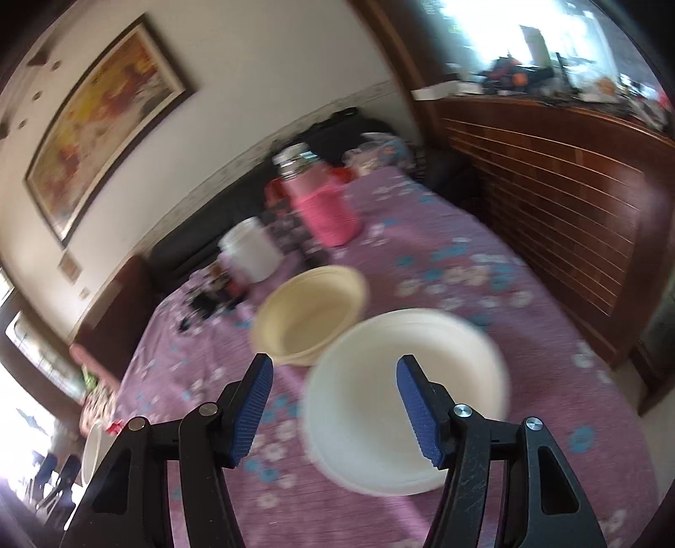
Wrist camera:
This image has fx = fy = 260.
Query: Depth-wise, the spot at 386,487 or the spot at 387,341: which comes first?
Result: the spot at 386,487
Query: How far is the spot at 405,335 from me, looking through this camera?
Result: approximately 22.2 cm
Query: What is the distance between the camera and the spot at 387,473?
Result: approximately 14.7 cm
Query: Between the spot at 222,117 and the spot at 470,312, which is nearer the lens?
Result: the spot at 470,312
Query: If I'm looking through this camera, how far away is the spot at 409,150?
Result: approximately 108.6 cm
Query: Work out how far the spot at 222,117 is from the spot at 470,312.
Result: approximately 180.7 cm
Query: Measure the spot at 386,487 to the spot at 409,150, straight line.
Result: approximately 129.6 cm
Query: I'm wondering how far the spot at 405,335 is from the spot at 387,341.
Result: approximately 1.7 cm
